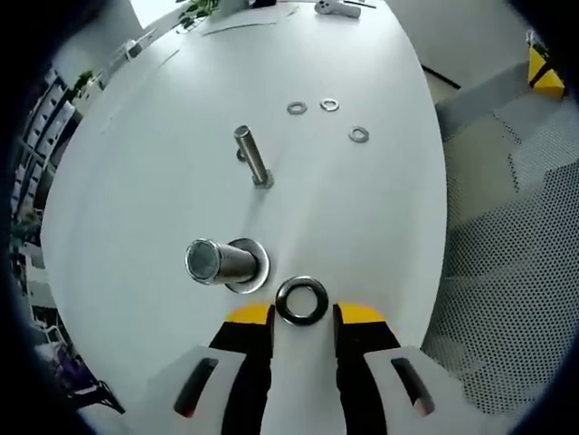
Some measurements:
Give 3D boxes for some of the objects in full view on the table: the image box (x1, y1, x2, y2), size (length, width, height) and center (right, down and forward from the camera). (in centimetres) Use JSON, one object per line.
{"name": "metal bolt", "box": [185, 239, 258, 285], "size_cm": [1.9, 1.7, 6.7], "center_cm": [-3.0, 2.6, 10.1]}
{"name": "metal bolt", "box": [234, 125, 273, 188], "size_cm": [1.3, 1.0, 6.1], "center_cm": [-2.2, -3.6, 12.1]}

